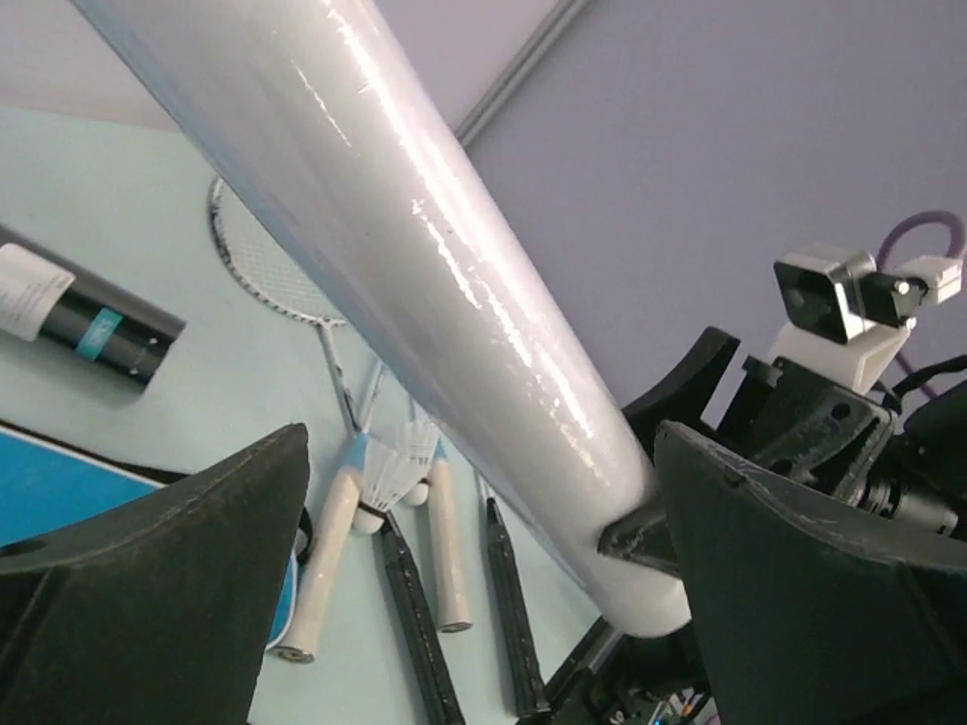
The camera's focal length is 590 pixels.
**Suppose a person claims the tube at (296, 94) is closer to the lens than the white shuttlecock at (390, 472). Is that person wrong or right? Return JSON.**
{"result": "right"}

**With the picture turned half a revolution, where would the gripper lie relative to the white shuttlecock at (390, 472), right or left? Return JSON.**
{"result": "left"}

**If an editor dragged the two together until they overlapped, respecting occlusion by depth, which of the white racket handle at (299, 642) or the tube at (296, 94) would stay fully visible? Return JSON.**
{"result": "the tube"}

